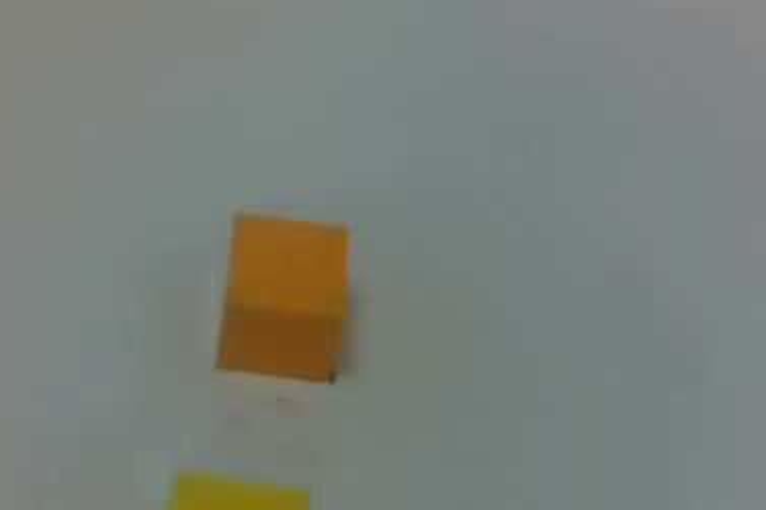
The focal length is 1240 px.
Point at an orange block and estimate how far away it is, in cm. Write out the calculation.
Position in the image: (285, 300)
Endpoints: (276, 376), (296, 220)
Size in pixels = √((296 - 276)² + (376 - 220)²) = 157 px
Real size ≈ 5.6 cm
Depth = focal length × real size / size in pixels = 1240 × 5.6 / 157 = 44.2 cm
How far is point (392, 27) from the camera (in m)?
0.587
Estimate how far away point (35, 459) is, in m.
0.407
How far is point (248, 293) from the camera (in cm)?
41.5
